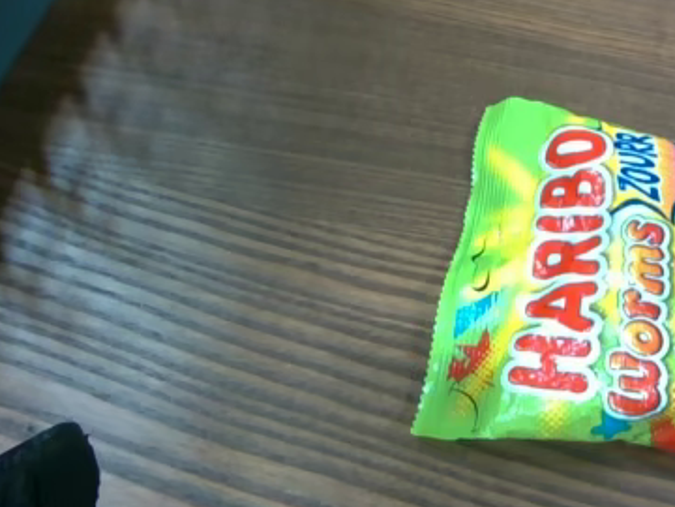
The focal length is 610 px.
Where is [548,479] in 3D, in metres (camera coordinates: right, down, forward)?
(0.067, 0.072, 0.188)

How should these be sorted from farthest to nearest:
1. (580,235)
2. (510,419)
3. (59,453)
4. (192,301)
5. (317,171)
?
(317,171) → (192,301) → (580,235) → (510,419) → (59,453)

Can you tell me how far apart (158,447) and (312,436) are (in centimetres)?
4.7

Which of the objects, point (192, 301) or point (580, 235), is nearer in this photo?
point (580, 235)

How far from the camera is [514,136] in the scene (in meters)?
0.231

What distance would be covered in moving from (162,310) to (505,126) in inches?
5.72

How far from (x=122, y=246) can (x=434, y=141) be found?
4.90 inches

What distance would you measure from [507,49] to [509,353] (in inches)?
6.02

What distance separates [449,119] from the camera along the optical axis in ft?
0.823

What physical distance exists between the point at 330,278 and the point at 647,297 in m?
0.106

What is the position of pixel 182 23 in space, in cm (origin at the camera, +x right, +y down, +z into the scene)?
(-6.8, -10.2, 27.7)

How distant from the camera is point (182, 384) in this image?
20.5 cm

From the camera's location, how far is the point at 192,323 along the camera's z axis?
0.703 ft

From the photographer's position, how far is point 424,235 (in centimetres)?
22.7

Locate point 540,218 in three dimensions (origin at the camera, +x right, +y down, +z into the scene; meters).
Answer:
(0.071, -0.012, 0.205)

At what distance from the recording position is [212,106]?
0.837 ft

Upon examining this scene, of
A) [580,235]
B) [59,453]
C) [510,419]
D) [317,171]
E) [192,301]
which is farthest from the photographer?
[317,171]

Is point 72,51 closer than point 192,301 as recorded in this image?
No

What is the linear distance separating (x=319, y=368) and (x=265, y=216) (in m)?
0.062

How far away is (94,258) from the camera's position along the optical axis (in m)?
0.226

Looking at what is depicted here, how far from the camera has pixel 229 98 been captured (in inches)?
10.13

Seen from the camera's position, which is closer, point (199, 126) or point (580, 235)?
point (580, 235)

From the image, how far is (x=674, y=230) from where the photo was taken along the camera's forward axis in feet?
0.604
